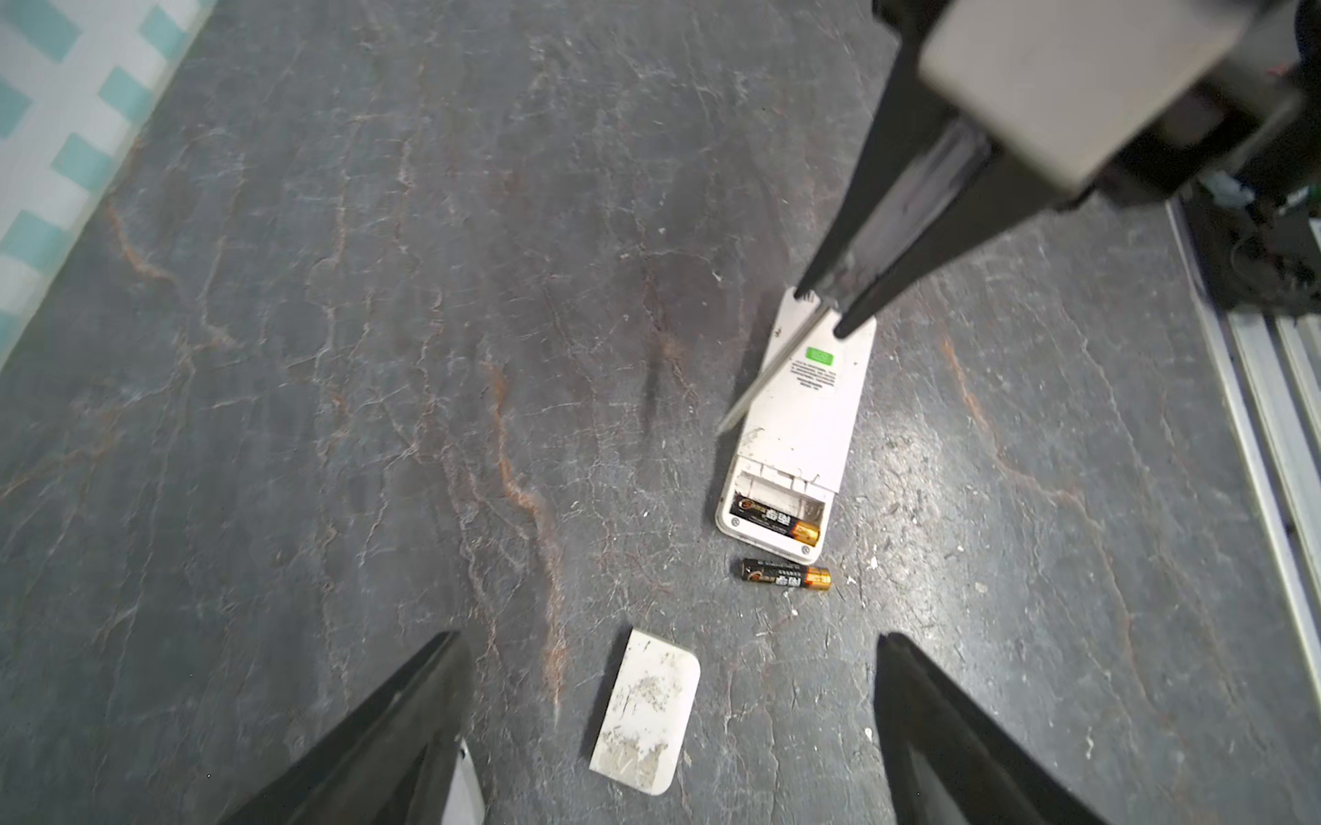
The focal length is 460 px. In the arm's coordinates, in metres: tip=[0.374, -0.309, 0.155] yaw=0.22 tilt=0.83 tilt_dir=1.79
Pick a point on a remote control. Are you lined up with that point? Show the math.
Remote control: at (793, 421)
Where the gripper would land if lowered vertically: (664, 619)
Gap right in the picture ≈ 0.069 m
Gap up in the picture ≈ 0.090 m
Picture right, in the arm's axes = (cos(yaw), sin(yaw)) = (cos(0.22), sin(0.22)) = (0.976, 0.218)
Picture up, in the arm's axes = (-sin(yaw), cos(yaw)) = (-0.218, 0.976)
Move = gap right * picture right + gap up * picture up = 0.069 * (0.976, 0.218) + 0.090 * (-0.218, 0.976) = (0.048, 0.103) m
New position = tip + move = (0.374, -0.309) + (0.048, 0.103) = (0.422, -0.206) m
Length of the move = sqrt(0.048^2 + 0.103^2) = 0.114 m
Lined up (within 0.02 m)? 0.114 >= 0.02, so no
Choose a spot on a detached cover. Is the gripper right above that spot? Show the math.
Detached cover: at (647, 710)
Where the gripper would land if lowered vertically: (664, 619)
Gap right in the picture ≈ -0.008 m
Gap up in the picture ≈ -0.034 m
Picture right, in the arm's axes = (cos(yaw), sin(yaw)) = (cos(0.22), sin(0.22)) = (0.976, 0.218)
Picture up, in the arm's axes = (-sin(yaw), cos(yaw)) = (-0.218, 0.976)
Move = gap right * picture right + gap up * picture up = -0.008 * (0.976, 0.218) + (-0.034) * (-0.218, 0.976) = (0.000, -0.035) m
New position = tip + move = (0.374, -0.309) + (0.000, -0.035) = (0.374, -0.344) m
Length of the move = sqrt(0.000^2 + (-0.035)^2) = 0.035 m
Lined up (within 0.02 m)? 0.035 >= 0.02, so no
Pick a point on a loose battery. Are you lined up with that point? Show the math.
Loose battery: at (786, 573)
Where the gripper would land if lowered vertically: (664, 619)
Gap right in the picture ≈ 0.061 m
Gap up in the picture ≈ 0.019 m
Picture right, in the arm's axes = (cos(yaw), sin(yaw)) = (cos(0.22), sin(0.22)) = (0.976, 0.218)
Picture up, in the arm's axes = (-sin(yaw), cos(yaw)) = (-0.218, 0.976)
Move = gap right * picture right + gap up * picture up = 0.061 * (0.976, 0.218) + 0.019 * (-0.218, 0.976) = (0.055, 0.032) m
New position = tip + move = (0.374, -0.309) + (0.055, 0.032) = (0.429, -0.277) m
Length of the move = sqrt(0.055^2 + 0.032^2) = 0.064 m
Lined up (within 0.02 m)? 0.064 >= 0.02, so no
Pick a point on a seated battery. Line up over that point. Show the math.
Seated battery: at (776, 520)
Where the gripper would land if lowered vertically: (664, 619)
Gap right in the picture ≈ 0.057 m
Gap up in the picture ≈ 0.044 m
Picture right, in the arm's axes = (cos(yaw), sin(yaw)) = (cos(0.22), sin(0.22)) = (0.976, 0.218)
Picture up, in the arm's axes = (-sin(yaw), cos(yaw)) = (-0.218, 0.976)
Move = gap right * picture right + gap up * picture up = 0.057 * (0.976, 0.218) + 0.044 * (-0.218, 0.976) = (0.046, 0.055) m
New position = tip + move = (0.374, -0.309) + (0.046, 0.055) = (0.420, -0.254) m
Length of the move = sqrt(0.046^2 + 0.055^2) = 0.072 m
Lined up to begin with (within 0.02 m)? 0.072 >= 0.02, so no
